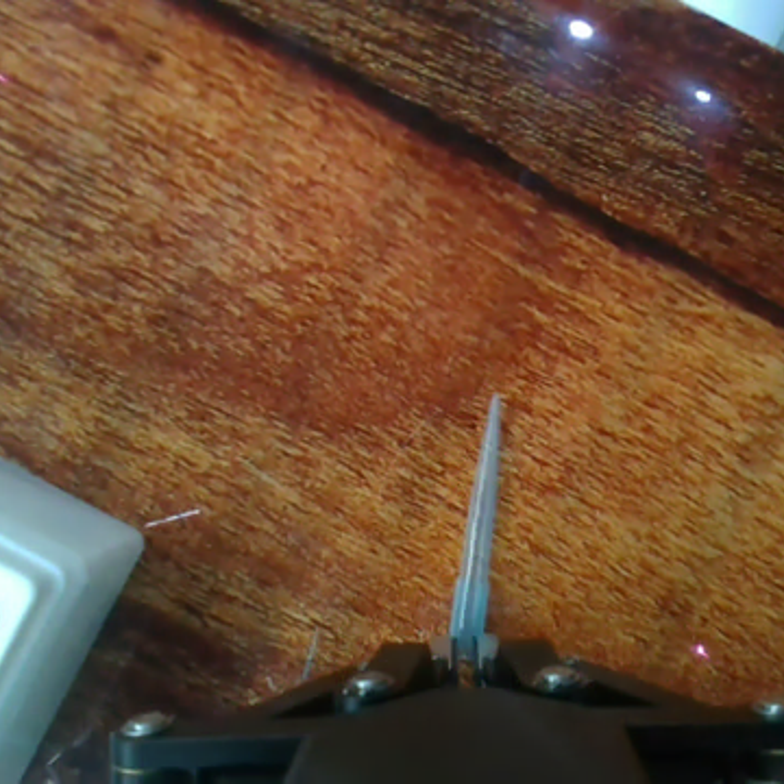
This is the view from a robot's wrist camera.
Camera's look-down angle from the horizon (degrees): 85
